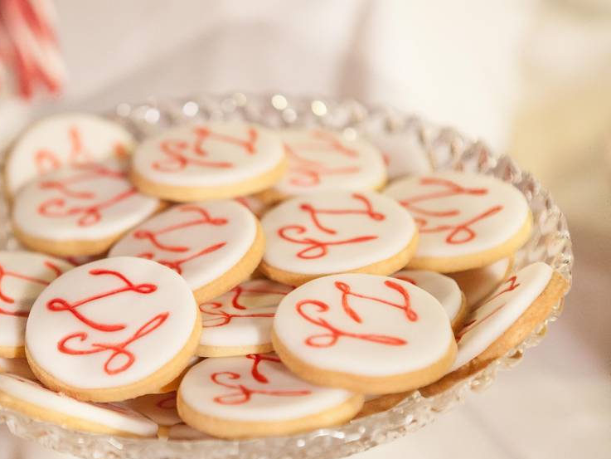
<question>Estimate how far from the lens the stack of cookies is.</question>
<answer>Approx. 43.8 cm</answer>
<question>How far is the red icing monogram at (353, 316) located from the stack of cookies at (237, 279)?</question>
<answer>Approx. 5.0 cm</answer>
